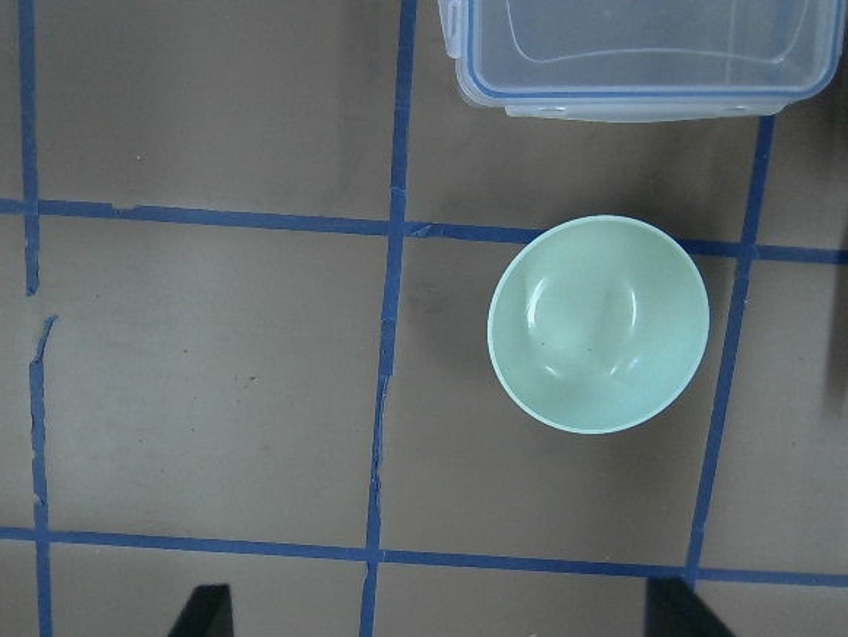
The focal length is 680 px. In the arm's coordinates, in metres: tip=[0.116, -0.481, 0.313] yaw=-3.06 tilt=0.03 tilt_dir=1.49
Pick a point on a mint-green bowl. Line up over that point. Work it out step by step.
Mint-green bowl: pixel (600, 307)
Spot straight below the gripper: (404, 370)
Gap right in the picture ≈ 0.134 m
Gap up in the picture ≈ 0.042 m
Picture right, in the arm's axes = (cos(yaw), sin(yaw)) = (cos(-3.06), sin(-3.06)) = (-0.997, -0.082)
Picture up, in the arm's axes = (-sin(yaw), cos(yaw)) = (0.082, -0.997)
Move = gap right * picture right + gap up * picture up = 0.134 * (-0.997, -0.082) + 0.042 * (0.082, -0.997) = (-0.130, -0.053) m
Goal = tip + move = (0.116, -0.481) + (-0.130, -0.053) = (-0.014, -0.534) m
Length of the move = sqrt((-0.130)^2 + (-0.053)^2) = 0.140 m
Lined up to begin with (within 0.02 m)? 0.140 >= 0.02, so no
